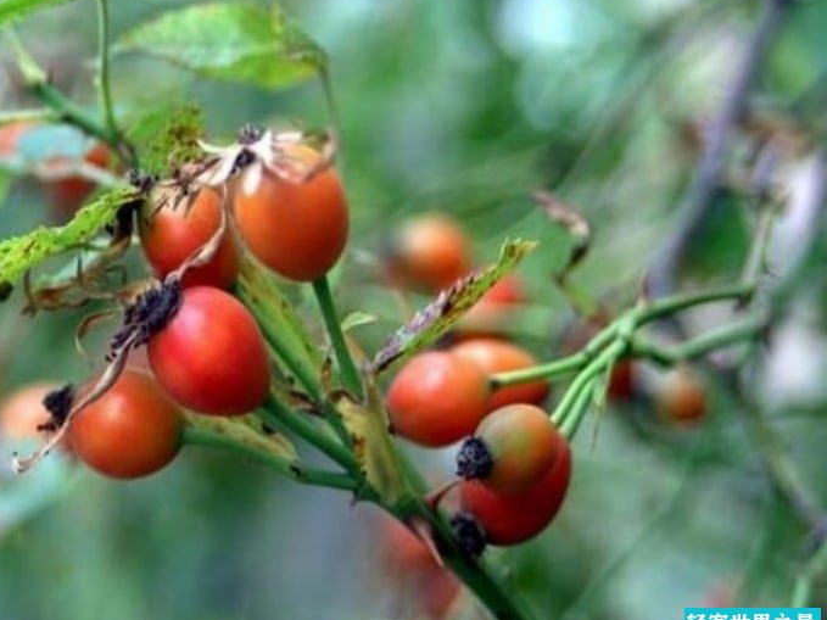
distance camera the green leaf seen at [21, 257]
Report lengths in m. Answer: 0.312 m
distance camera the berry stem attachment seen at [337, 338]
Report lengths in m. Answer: 0.314 m
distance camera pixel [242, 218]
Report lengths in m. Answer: 0.315 m
